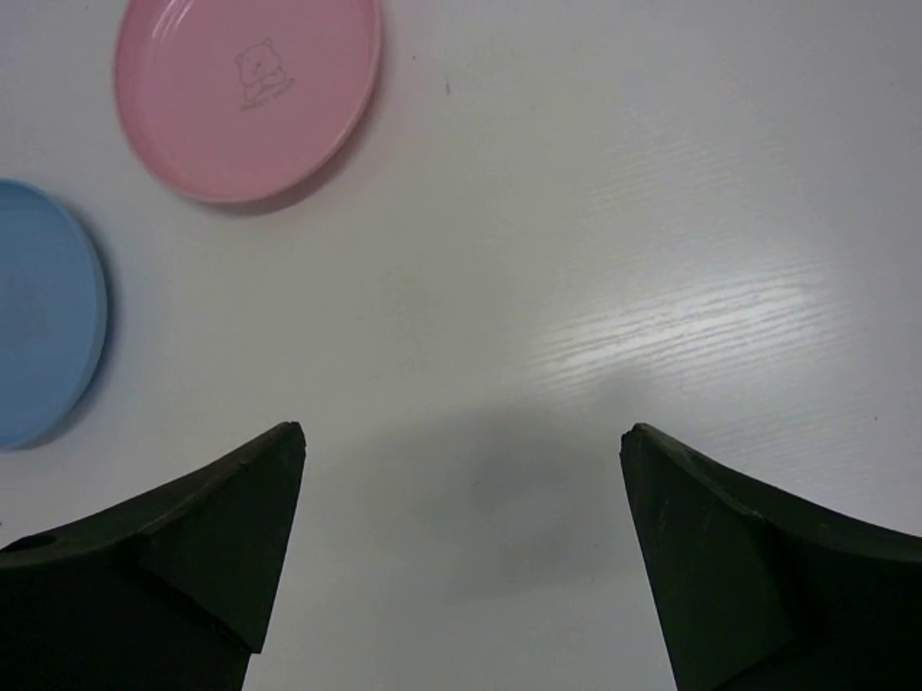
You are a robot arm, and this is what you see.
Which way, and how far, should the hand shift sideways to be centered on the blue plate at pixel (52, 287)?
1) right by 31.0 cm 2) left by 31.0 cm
2
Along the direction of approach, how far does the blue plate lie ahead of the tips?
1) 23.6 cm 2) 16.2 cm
1
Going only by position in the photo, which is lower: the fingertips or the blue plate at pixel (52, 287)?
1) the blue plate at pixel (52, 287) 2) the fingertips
2
